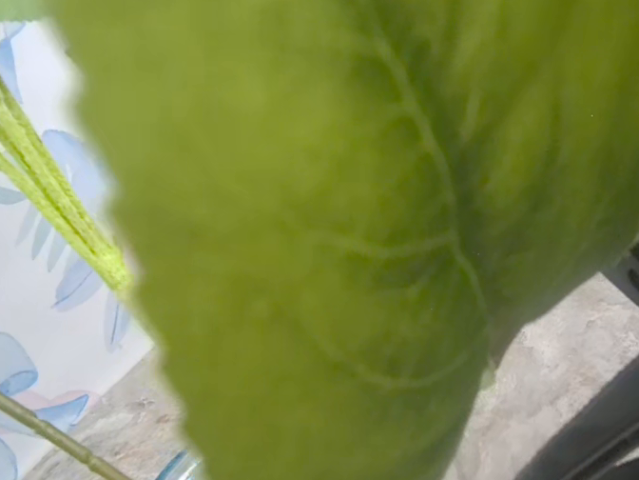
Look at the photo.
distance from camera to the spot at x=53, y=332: 72.7 cm
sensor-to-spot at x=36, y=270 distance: 72.0 cm
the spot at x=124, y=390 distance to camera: 72.1 cm
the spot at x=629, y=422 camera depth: 10.7 cm
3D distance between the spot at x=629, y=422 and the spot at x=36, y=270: 69.2 cm
